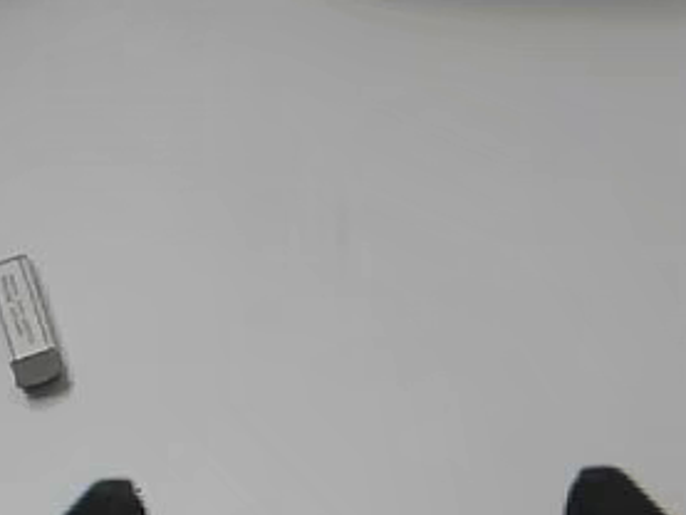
I'd like to know the distance between the surface at (338, 105) and the surface at (92, 451). Write numbers in words.
one hundred sixty-nine millimetres
depth of the surface at (338, 105)
Write numbers in words.
four hundred sixty-nine millimetres
Depth reading at the surface at (102, 263)? Write numbers in words.
four hundred twenty-four millimetres
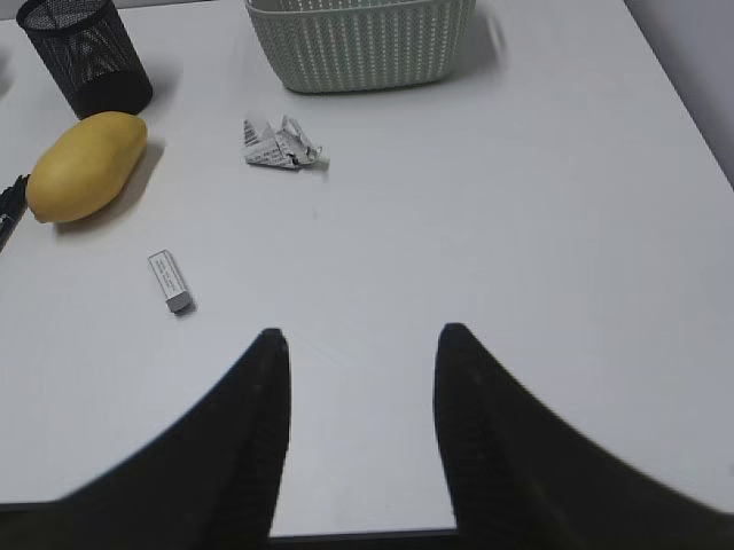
I'd like to know the distance between the surface at (569, 268) and the surface at (627, 52). Write numbers in words.
two hundred fifty-four millimetres
depth of the surface at (512, 61)
Write numbers in words.
five hundred eighteen millimetres
Depth reading at the surface at (94, 266)? Write numbers in words.
four hundred thirteen millimetres
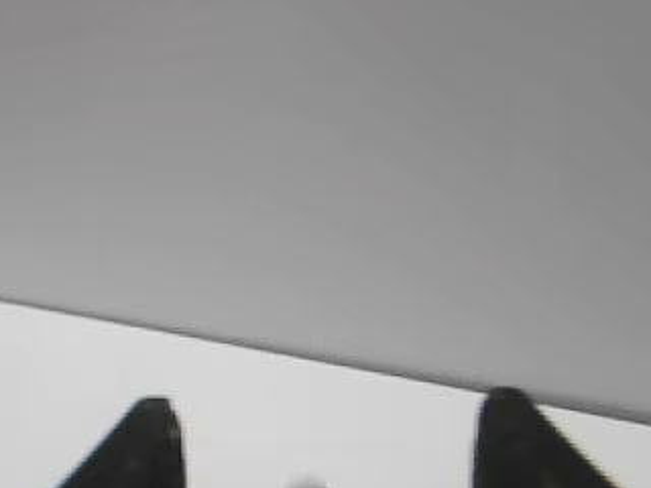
I'd like to know the distance between the surface at (540, 242) and the surface at (568, 204). Write numbers in words.
eighteen millimetres
depth of the surface at (540, 242)
Write numbers in words.
two hundred eighty-two millimetres
Depth reading at the surface at (155, 141)? Write numbers in words.
two hundred seventy-eight millimetres
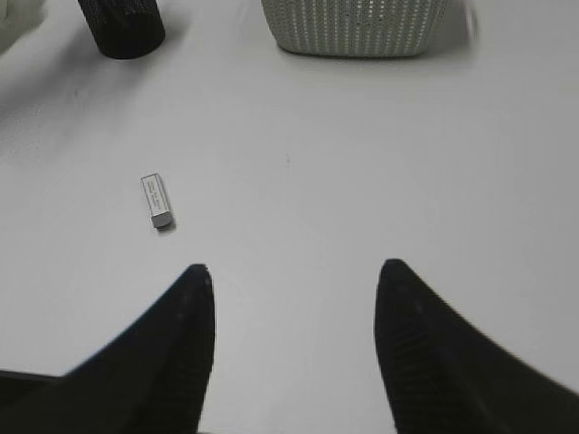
I'd like to know the distance between the surface at (9, 421) and the surface at (284, 408). Write numbers in words.
two hundred sixty-one millimetres
depth of the surface at (243, 395)
Write numbers in words.
three hundred thirteen millimetres
Depth reading at the surface at (402, 336)? Write numbers in words.
ninety-nine millimetres
